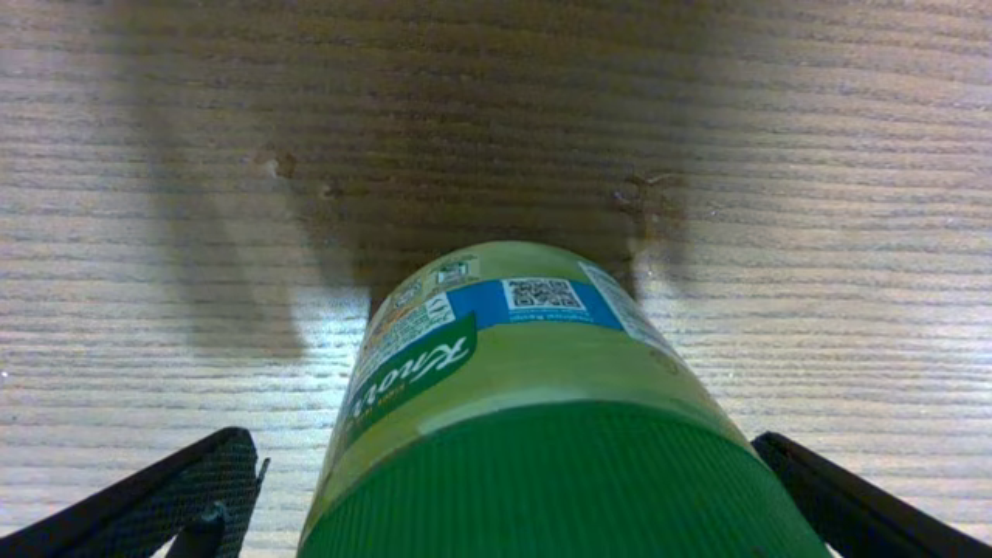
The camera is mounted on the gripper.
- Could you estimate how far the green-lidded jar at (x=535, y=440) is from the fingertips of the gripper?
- It's 0.044 meters.
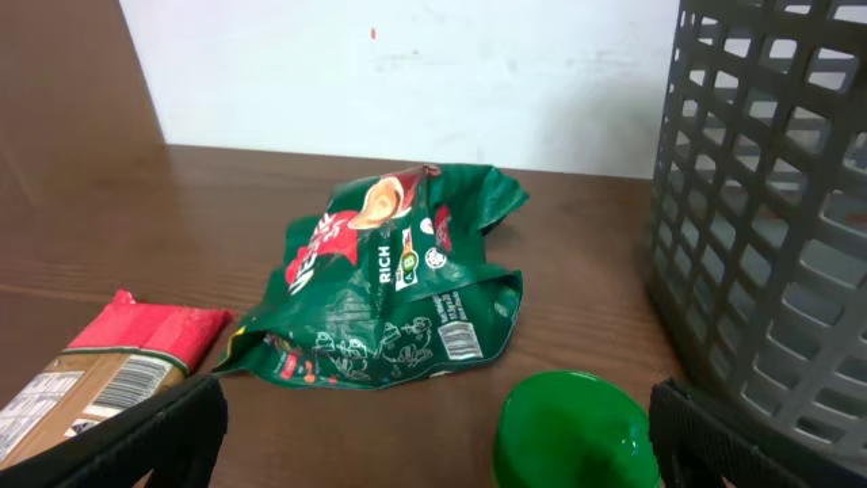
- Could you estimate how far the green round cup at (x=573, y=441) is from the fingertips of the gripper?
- It's 0.113 meters.
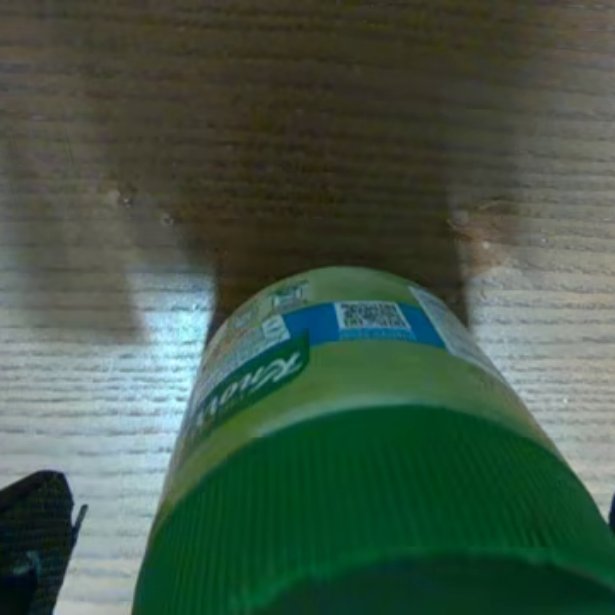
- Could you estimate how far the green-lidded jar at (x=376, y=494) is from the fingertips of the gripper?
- It's 0.042 meters.
